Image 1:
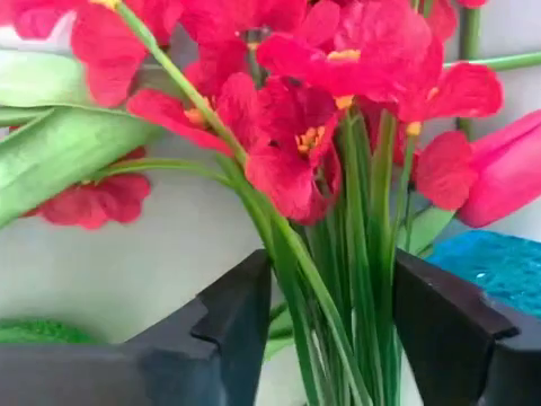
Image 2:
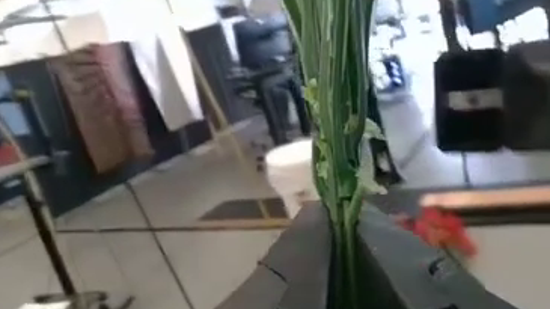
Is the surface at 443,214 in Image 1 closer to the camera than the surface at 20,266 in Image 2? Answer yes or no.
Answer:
Yes.
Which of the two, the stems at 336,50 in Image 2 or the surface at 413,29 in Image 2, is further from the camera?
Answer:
The surface at 413,29 in Image 2.
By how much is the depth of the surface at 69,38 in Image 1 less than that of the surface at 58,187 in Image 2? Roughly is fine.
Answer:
4.94 m.
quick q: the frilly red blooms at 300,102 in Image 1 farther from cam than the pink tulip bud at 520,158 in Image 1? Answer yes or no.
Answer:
No.
